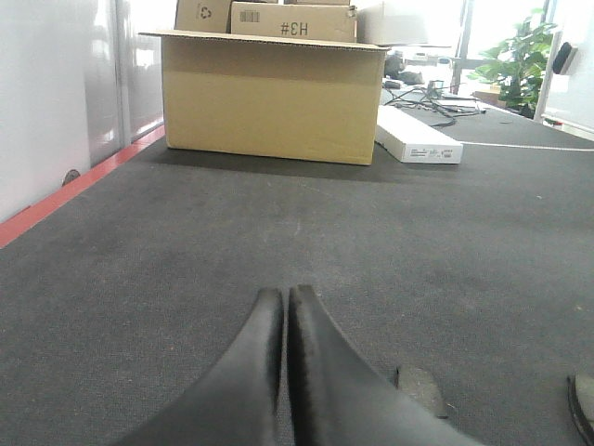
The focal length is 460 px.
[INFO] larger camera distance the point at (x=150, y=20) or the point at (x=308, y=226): the point at (x=150, y=20)
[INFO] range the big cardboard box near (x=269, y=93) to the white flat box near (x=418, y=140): 0.36 m
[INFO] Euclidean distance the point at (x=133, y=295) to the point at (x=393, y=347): 0.25 m
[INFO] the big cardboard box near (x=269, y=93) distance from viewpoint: 0.94 m
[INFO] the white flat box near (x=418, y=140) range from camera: 1.04 m
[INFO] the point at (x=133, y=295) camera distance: 0.46 m
